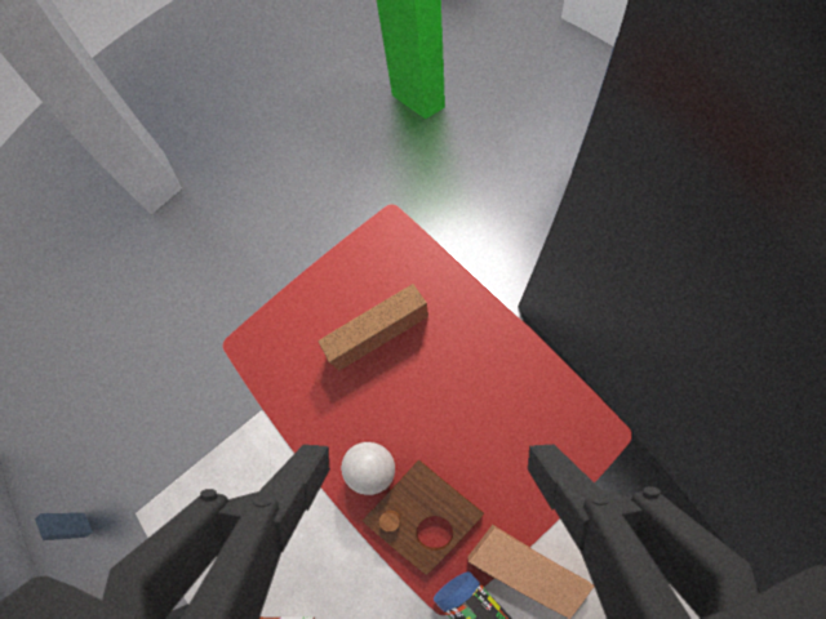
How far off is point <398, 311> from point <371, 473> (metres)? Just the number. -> 0.18
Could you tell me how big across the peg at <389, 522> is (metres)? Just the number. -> 0.02
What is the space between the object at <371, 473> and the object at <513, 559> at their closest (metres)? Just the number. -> 0.12
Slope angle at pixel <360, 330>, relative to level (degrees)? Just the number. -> 0
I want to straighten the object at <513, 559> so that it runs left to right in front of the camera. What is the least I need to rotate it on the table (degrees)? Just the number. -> 36
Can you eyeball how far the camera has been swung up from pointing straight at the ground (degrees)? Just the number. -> 21
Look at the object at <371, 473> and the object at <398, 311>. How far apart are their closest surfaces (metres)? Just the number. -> 0.09
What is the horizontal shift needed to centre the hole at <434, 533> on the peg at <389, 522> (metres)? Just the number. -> 0.05
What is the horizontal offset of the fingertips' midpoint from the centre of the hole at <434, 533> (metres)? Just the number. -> 0.09
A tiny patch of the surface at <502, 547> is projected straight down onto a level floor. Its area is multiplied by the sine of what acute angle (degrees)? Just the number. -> 90
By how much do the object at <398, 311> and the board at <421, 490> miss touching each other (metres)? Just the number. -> 0.14
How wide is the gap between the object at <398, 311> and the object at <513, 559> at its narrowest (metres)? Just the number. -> 0.25
